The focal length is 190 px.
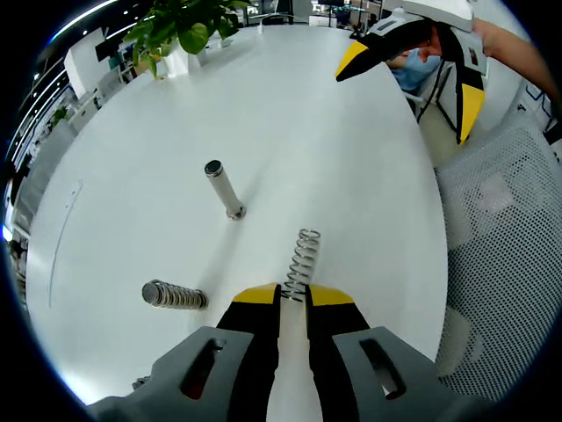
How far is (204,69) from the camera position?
36.3cm

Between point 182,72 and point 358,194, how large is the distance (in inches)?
21.82

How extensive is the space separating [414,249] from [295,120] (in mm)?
190

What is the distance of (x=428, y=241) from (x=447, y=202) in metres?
0.069

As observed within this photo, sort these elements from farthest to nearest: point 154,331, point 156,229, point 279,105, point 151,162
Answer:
1. point 279,105
2. point 151,162
3. point 156,229
4. point 154,331

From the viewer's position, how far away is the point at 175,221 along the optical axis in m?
0.146

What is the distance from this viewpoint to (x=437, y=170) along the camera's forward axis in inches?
6.87

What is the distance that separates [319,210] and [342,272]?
53mm

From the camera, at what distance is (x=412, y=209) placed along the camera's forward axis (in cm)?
14.7

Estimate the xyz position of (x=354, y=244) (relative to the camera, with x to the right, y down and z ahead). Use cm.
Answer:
(5.0, 2.9, 13.4)

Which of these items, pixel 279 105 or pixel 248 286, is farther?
pixel 279 105

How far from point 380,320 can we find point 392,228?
0.250 feet

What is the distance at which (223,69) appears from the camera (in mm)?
339

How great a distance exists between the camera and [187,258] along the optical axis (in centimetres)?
13.0

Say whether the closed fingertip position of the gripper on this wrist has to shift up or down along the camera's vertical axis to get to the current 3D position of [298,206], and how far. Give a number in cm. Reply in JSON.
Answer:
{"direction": "up", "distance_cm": 5.9}

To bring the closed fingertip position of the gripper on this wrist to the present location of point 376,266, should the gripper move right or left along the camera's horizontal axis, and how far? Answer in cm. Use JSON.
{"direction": "right", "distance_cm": 6.2}

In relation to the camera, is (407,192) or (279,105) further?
(279,105)

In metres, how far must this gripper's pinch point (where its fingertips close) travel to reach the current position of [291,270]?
0.017

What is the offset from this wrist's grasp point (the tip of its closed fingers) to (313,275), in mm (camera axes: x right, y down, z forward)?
(13, -10, 8)

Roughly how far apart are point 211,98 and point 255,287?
0.299m

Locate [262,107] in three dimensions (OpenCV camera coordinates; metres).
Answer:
(-0.037, -0.134, 0.227)

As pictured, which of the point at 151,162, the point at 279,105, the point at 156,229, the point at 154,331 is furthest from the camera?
the point at 279,105

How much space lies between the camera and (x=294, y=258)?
130mm

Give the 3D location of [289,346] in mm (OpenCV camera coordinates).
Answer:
(0, 95, 99)

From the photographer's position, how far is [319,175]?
167mm

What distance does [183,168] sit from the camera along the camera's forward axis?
0.177m

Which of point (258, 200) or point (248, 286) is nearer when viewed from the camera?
point (248, 286)
